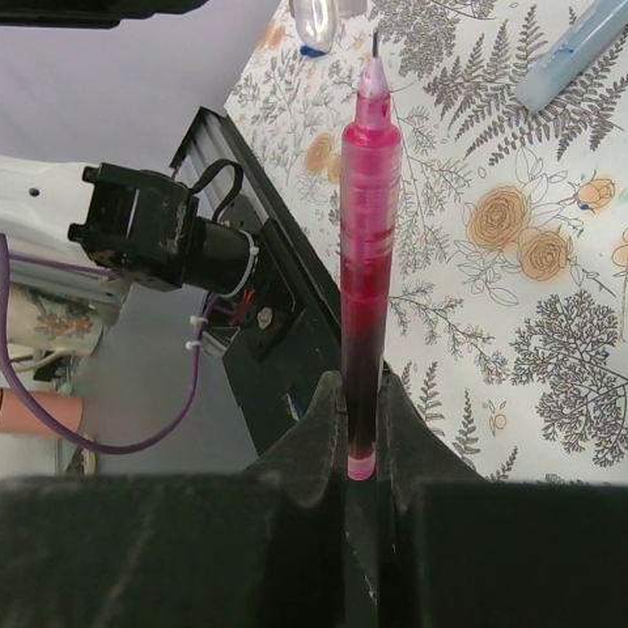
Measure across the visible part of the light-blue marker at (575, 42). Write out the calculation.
Actual size ≈ 2.1 cm
Opposite edges: (565, 33), (593, 59)
Size in pixels = √((593 − 565)² + (59 − 33)²) = 38 px
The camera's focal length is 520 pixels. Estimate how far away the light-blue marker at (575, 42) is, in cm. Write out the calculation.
Depth = focal length × actual size / size in pixels = 520 × 2.1 / 38 = 28.7 cm
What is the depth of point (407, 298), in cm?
33.5
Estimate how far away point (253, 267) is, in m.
0.466
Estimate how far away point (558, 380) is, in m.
0.250
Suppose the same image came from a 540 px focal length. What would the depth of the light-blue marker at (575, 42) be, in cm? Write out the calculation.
Depth = focal length × actual size / size in pixels = 540 × 2.1 / 38 = 29.8 cm
